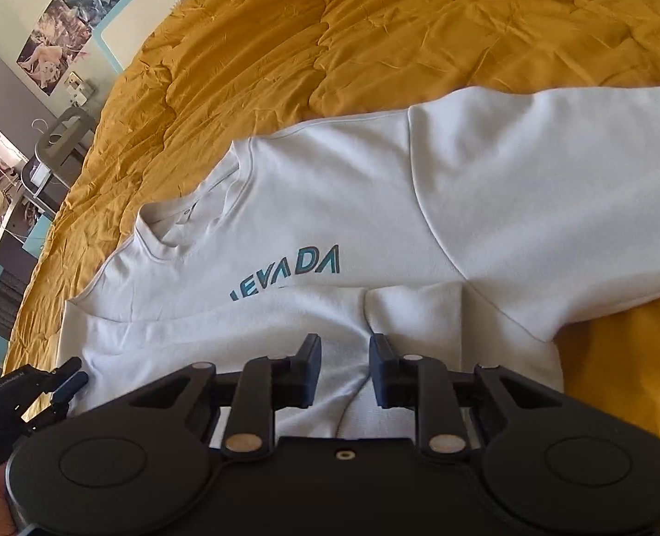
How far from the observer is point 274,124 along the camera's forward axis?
1.155 ft

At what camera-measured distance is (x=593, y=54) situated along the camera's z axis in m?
0.174

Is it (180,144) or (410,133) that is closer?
(410,133)

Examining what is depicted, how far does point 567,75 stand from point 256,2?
602 mm

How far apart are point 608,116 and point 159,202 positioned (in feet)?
1.502

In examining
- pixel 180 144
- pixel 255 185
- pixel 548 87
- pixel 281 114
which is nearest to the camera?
pixel 548 87

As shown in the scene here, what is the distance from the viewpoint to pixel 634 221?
111mm

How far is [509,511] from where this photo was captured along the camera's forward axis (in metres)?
0.037

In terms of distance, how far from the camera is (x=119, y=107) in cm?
64.6

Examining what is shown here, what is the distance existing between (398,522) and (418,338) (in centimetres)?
9.5

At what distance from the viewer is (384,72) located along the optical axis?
0.312 m

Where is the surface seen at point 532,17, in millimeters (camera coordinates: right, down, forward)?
(212, -268, 243)

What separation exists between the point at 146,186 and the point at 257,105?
21.7 centimetres

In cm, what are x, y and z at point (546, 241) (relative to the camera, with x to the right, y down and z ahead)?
(10.0, -1.2, 13.5)

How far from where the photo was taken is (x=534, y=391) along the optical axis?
69 millimetres

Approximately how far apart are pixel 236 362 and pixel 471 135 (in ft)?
0.667

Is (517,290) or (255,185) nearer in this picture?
(517,290)

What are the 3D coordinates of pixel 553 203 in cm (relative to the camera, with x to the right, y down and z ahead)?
(11.3, -3.3, 14.5)

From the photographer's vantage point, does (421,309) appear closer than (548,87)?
Yes

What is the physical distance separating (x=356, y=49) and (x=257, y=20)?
0.310m

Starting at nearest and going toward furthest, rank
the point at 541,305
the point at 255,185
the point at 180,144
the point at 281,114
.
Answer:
the point at 541,305
the point at 255,185
the point at 281,114
the point at 180,144

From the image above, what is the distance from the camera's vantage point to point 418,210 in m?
0.192

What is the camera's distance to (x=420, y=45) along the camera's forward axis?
1.025 feet
